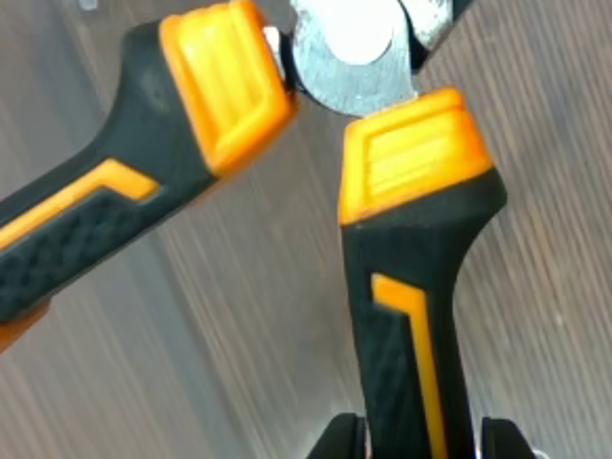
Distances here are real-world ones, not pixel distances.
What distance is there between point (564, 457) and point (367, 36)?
162mm

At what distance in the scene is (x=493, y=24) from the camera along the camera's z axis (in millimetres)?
170

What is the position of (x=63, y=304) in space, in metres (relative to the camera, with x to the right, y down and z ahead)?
(-0.070, 0.022, 0.219)

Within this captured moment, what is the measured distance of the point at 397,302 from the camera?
0.081m

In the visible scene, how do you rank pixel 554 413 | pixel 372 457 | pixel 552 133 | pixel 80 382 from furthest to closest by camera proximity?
pixel 80 382
pixel 554 413
pixel 552 133
pixel 372 457

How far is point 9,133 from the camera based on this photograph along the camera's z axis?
207 millimetres

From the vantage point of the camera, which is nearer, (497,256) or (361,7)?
(361,7)

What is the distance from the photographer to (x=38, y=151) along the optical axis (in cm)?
20.7

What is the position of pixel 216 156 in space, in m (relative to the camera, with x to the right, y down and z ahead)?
(-0.011, -0.010, 0.093)

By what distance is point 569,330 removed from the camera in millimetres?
188

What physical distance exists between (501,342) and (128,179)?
13.3 centimetres

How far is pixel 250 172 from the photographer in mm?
195

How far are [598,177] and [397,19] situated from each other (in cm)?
10.9

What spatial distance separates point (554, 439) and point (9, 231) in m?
0.164

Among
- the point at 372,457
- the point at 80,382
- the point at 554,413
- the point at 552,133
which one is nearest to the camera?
the point at 372,457

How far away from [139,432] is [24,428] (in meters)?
0.037

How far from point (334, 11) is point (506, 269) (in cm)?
11.7

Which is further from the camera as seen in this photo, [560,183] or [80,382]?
[80,382]

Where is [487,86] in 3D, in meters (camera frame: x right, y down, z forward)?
(0.048, -0.038, 0.175)

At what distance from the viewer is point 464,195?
79 millimetres

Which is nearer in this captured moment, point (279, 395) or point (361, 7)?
point (361, 7)

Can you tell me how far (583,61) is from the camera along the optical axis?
167mm

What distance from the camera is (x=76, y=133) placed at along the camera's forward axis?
0.666 ft
